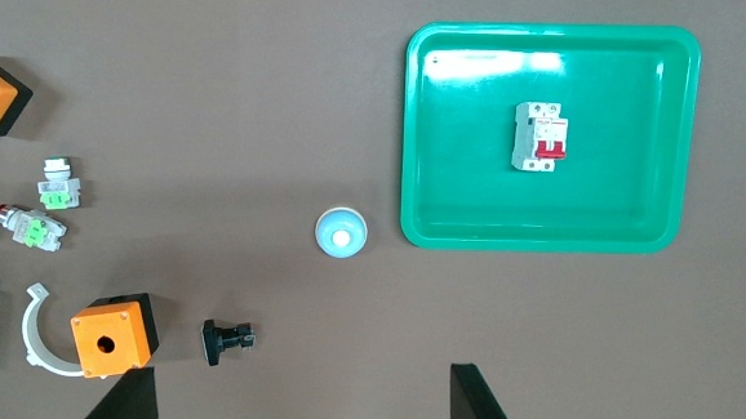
If this image were displayed mirrored, would the green tray at (624, 80) show up on the right or left half?
A: left
B: right

A

Should a claim that the green tray at (624, 80) takes up less space than the white circuit breaker at (541, 145) be corrected?
A: no
B: yes

B

If this photo were cropped to just its left half, would most of the white circuit breaker at (541, 145) survive the crop?
A: no
B: yes

A

If the green tray at (624, 80) were knocked straight sideways toward the closer of the photo's left and right edges, which edge would it head for, right or left?
A: right
B: left

A

In the sentence 'the green tray at (624, 80) is ___ than the white circuit breaker at (541, 145)', which word makes the sentence true, bigger or smaller?
A: bigger
B: smaller

A

